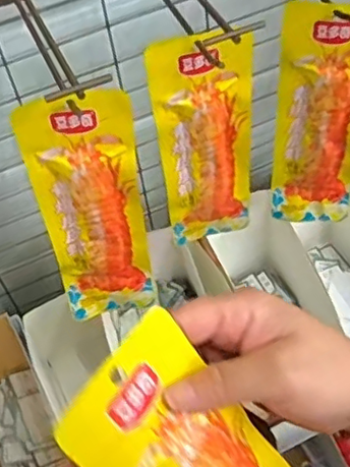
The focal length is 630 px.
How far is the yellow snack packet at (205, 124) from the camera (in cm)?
49.8
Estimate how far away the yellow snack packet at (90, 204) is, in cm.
46.2
